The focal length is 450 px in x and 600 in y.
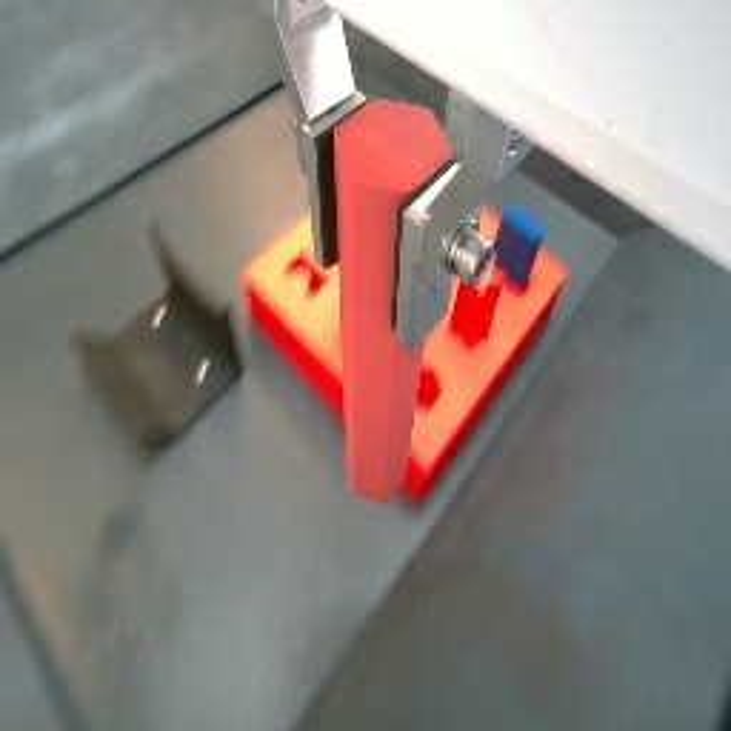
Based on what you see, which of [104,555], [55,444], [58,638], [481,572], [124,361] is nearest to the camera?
[481,572]

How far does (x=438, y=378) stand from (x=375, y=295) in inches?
9.90

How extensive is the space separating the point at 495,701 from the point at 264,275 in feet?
1.065

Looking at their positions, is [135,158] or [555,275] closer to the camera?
[555,275]

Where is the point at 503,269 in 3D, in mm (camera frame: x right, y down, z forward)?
(142, -69, 429)

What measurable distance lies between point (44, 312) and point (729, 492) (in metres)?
0.587

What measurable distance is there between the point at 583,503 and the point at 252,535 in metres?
0.250

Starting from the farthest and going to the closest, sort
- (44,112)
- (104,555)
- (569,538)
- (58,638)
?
(44,112)
(104,555)
(58,638)
(569,538)

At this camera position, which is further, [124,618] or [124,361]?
[124,361]

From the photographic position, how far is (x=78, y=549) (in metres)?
0.359

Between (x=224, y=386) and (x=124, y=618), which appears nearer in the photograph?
(x=124, y=618)

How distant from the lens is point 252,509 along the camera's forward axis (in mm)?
378

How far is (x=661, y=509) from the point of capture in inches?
9.78

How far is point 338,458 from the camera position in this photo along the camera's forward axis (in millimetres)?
401

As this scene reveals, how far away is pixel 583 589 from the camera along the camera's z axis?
0.797ft

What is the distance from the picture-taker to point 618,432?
0.311 meters

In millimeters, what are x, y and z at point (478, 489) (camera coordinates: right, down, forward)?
(98, 76, 361)

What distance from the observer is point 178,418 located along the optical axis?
409mm

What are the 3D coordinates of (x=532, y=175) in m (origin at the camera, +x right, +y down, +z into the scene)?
(0.232, -0.188, 0.586)

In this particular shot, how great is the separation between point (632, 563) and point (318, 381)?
267mm

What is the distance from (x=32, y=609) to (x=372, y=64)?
26.26 inches

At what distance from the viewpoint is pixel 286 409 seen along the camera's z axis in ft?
1.388

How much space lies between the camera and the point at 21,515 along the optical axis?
14.63 inches
